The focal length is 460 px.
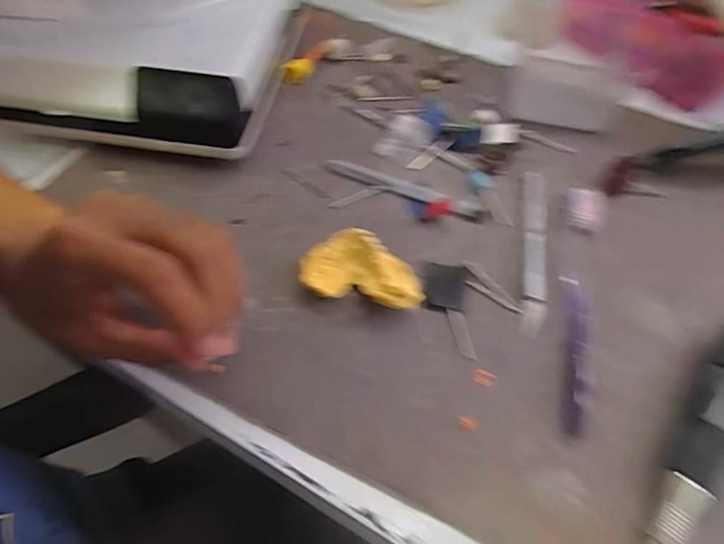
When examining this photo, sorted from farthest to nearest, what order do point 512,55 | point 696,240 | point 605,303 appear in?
point 512,55, point 696,240, point 605,303

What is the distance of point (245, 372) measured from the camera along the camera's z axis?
10.69 inches

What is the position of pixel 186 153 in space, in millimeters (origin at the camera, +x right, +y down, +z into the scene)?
(-129, -87, 340)

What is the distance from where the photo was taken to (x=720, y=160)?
1.250ft

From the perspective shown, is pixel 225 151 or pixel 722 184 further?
pixel 722 184

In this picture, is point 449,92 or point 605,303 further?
point 449,92

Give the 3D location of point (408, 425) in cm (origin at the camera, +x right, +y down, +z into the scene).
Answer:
(2.6, 8.7, 26.3)

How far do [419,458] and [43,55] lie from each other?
1.183 feet

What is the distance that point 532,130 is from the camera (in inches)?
15.21

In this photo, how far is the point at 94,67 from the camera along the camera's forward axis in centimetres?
31.7

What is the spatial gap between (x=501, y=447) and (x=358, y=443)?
0.265ft

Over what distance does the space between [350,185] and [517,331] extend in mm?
161

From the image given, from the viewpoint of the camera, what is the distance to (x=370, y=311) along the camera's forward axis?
11.78 inches

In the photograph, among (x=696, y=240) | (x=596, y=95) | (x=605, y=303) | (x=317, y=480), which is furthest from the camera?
(x=596, y=95)

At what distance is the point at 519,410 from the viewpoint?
0.890 feet

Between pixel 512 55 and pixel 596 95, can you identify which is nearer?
pixel 596 95

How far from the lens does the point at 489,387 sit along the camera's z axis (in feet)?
0.905

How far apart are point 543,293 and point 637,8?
0.314 metres

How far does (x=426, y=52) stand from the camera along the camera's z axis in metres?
0.448

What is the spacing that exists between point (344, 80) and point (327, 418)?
30.0cm

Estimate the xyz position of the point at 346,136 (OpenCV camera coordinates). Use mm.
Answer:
(-12, -110, 374)

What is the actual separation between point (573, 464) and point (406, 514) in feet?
0.318

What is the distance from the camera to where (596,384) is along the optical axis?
280 millimetres
